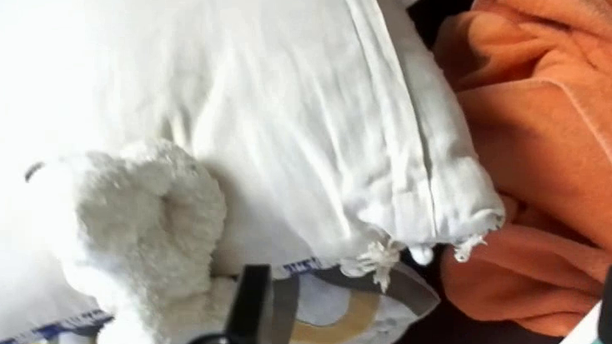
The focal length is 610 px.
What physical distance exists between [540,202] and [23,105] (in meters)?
0.398

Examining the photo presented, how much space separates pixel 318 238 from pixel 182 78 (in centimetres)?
14.9

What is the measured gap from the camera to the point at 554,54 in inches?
20.77

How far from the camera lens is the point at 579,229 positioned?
43.6 cm

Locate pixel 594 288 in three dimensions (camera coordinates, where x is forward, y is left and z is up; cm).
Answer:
(42.4, -20.4, -8.3)

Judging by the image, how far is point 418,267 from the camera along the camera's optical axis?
48.0 cm

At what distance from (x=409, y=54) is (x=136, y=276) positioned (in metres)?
0.246

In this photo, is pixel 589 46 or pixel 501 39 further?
pixel 501 39

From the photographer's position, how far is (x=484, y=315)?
45.4cm

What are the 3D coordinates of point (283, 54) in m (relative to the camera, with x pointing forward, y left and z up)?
(0.438, 0.016, 0.082)

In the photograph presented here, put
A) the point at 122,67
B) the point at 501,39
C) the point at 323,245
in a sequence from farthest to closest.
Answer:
1. the point at 501,39
2. the point at 122,67
3. the point at 323,245

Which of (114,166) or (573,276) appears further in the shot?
(573,276)

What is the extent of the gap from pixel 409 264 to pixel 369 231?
0.104 metres

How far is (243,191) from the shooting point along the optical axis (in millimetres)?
399

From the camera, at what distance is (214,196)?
0.392 meters

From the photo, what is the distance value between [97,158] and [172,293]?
0.309 feet

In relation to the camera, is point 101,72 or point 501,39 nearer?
point 101,72

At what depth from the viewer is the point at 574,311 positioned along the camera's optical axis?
16.82 inches

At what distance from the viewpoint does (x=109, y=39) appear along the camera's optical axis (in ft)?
1.557

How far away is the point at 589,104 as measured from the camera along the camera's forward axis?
1.506ft

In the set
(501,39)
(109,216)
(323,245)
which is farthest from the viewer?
(501,39)

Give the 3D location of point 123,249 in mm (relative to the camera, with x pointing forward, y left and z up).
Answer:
(357, 107, -46)

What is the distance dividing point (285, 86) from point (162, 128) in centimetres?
8.8
